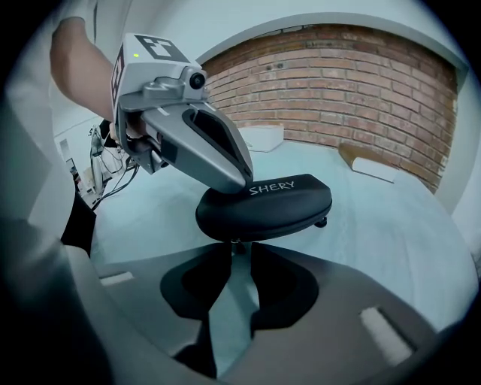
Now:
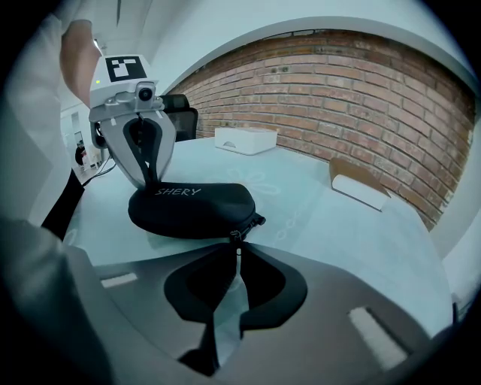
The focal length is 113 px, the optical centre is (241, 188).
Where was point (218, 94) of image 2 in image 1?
[212, 97]
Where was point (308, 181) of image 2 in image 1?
[331, 167]
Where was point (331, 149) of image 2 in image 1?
[335, 135]
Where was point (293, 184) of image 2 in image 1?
[322, 171]
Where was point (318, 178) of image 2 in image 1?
[337, 163]
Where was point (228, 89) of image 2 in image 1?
[223, 91]
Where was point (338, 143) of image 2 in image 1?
[341, 129]
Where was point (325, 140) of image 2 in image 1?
[329, 129]
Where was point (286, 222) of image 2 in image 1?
[338, 202]
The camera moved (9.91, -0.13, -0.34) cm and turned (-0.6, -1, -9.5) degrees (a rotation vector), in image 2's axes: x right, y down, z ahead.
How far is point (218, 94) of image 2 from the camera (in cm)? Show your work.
Same point in image 1: (212, 97)
Lens distortion: too large to triangulate
Depth by eye ~ 80.5 cm
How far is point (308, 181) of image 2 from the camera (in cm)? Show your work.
Same point in image 1: (331, 167)
Lens distortion: too large to triangulate
Depth by eye ~ 28.4 cm
